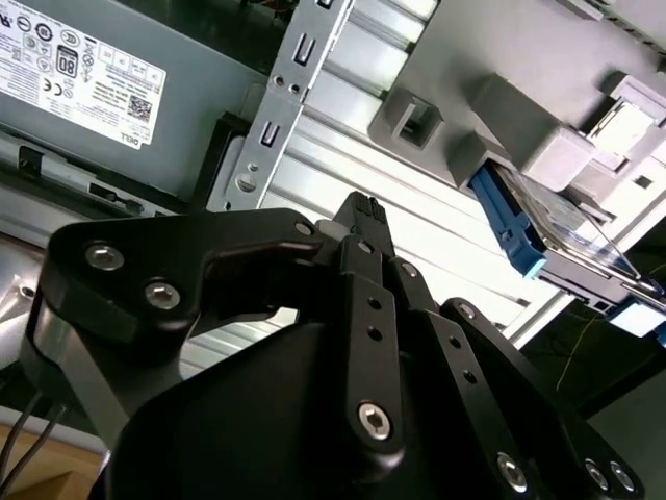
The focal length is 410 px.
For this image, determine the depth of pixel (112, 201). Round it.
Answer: 21 cm.
